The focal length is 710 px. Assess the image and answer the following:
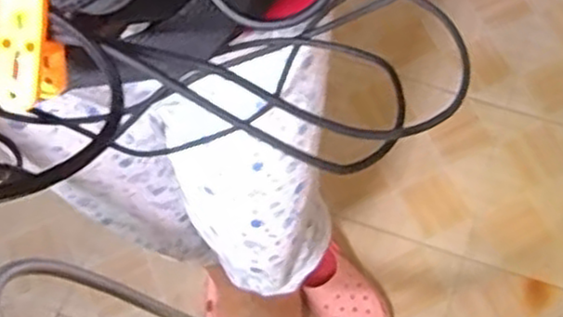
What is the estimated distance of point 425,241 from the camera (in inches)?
46.39

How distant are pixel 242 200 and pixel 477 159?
0.705 metres

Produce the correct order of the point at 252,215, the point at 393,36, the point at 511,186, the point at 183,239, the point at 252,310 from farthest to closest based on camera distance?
1. the point at 393,36
2. the point at 511,186
3. the point at 252,310
4. the point at 183,239
5. the point at 252,215

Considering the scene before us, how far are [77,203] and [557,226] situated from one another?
2.624ft

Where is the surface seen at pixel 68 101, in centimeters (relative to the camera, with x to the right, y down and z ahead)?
(-14.5, -3.9, 52.2)

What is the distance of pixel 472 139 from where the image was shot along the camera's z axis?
124.5 cm

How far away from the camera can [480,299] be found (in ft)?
3.684

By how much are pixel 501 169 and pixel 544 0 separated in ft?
1.294

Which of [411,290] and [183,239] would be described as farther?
[411,290]

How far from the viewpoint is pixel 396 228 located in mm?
1192

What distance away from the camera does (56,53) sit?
33.3cm

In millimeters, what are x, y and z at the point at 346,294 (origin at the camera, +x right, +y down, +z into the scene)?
(103, 212, 1099)

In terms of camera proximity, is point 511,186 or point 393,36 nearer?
point 511,186

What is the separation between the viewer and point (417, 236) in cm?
118.3

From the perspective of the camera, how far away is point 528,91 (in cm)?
127.3

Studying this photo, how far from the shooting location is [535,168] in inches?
47.39

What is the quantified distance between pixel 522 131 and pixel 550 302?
31.7 centimetres

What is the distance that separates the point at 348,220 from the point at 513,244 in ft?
0.930

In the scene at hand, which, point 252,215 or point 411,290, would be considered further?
point 411,290

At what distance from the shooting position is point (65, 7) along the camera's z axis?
0.315m

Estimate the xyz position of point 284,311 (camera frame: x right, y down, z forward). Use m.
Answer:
(0.007, 0.231, 1.076)

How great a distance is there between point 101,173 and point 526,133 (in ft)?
2.792

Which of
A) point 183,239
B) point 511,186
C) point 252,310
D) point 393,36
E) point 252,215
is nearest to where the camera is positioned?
point 252,215
